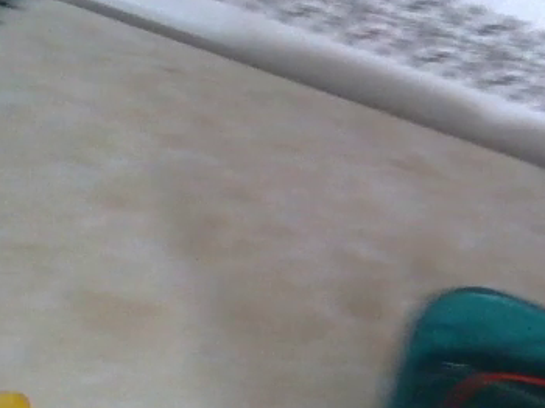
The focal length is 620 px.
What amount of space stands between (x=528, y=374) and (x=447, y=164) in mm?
201

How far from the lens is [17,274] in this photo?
361mm

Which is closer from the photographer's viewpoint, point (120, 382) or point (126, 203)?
point (120, 382)

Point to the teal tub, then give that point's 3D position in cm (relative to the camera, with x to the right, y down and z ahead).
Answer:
[534,318], at (13.9, 6.1, 31.2)

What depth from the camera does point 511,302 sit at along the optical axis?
0.312 metres

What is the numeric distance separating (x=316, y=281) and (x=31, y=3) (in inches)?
14.31

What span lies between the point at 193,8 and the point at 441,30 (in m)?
0.216

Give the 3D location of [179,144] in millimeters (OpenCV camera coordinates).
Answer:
(-66, -44, 456)

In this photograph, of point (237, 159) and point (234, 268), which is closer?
point (234, 268)

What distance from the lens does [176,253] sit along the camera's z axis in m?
0.388

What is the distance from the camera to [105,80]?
494 millimetres

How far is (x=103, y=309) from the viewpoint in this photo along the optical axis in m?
0.353

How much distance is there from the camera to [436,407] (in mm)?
332

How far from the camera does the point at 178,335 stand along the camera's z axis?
348 mm

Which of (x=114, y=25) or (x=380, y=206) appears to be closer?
(x=380, y=206)

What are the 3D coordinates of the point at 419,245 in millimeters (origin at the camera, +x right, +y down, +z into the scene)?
(103, 29, 422)

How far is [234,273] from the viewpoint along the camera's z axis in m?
0.383

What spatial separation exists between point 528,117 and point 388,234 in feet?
0.615
